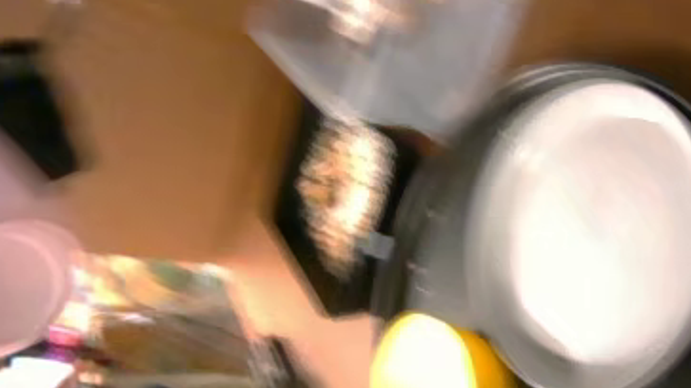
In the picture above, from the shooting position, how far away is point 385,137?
0.616 metres

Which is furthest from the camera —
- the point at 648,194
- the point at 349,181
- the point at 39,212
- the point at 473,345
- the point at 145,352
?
the point at 145,352

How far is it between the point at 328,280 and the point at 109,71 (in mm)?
490

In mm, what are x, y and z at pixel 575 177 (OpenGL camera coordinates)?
(146, 10, -378)

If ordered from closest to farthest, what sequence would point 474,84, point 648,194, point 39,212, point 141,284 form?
point 39,212 → point 648,194 → point 474,84 → point 141,284

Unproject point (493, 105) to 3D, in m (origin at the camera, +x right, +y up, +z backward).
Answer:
(0.110, 0.065, -0.449)

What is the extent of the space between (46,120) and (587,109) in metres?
0.300

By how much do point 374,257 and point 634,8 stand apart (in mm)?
331

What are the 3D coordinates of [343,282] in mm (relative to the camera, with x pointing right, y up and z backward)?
(0, -93, -648)

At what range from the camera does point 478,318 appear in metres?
0.447

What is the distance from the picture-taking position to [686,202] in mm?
300

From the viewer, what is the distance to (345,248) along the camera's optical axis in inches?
25.86

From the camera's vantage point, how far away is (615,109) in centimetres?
35.0

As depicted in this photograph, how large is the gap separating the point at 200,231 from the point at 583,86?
832 millimetres

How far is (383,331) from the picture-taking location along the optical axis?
0.548 meters

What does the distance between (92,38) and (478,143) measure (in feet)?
2.147

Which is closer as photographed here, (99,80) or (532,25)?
(532,25)

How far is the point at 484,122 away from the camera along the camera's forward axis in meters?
0.465

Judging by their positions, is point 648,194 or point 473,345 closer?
point 648,194

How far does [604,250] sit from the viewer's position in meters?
0.348

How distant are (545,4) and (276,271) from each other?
0.533m

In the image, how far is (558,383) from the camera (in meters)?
0.351

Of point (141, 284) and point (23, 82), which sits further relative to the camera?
point (141, 284)
